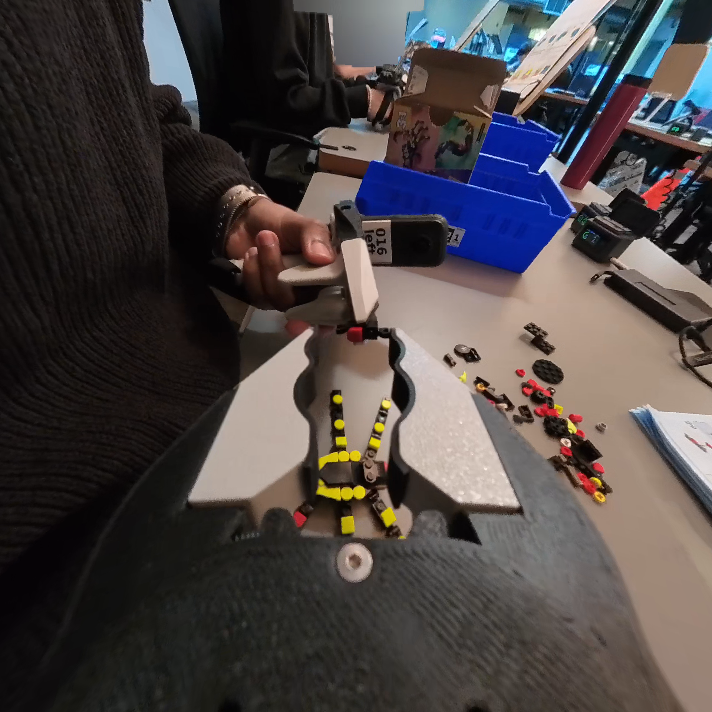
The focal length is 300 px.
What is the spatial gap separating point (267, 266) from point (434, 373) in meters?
0.170

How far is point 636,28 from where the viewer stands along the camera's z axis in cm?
103.6

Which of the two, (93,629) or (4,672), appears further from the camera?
(4,672)

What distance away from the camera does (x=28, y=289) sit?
13.4cm

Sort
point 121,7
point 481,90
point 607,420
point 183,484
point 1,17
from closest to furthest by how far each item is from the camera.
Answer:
1. point 183,484
2. point 1,17
3. point 121,7
4. point 607,420
5. point 481,90

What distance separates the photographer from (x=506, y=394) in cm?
29.6

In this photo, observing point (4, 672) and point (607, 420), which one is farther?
point (607, 420)

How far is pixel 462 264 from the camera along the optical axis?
464mm

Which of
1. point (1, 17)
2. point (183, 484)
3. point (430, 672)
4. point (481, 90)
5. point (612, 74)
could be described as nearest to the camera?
point (430, 672)

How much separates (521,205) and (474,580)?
466 millimetres

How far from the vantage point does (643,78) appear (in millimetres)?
627

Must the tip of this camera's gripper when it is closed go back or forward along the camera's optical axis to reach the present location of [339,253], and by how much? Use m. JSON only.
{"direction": "forward", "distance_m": 0.052}

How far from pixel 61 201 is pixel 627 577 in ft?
1.310

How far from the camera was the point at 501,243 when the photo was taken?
1.456 ft

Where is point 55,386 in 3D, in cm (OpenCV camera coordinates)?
(-14.8, 1.5, 14.7)

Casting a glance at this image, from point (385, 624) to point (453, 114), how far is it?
55.8 centimetres

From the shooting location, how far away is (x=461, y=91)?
43.8cm

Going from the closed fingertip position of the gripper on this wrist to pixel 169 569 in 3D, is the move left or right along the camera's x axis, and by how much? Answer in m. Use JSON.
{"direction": "left", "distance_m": 0.033}

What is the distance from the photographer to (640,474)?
0.843 ft

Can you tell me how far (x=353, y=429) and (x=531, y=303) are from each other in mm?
332

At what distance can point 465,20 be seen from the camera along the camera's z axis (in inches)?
172.41

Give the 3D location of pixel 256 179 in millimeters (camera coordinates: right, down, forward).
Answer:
(-315, -561, 948)

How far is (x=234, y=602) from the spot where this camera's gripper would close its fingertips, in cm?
12.0

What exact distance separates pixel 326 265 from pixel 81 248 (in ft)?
0.437

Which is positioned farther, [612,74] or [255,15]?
[612,74]

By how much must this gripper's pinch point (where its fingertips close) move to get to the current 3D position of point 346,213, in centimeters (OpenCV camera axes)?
(-0.7, -8.3, 5.1)

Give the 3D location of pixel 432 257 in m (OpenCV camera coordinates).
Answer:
(0.071, -0.091, 0.277)
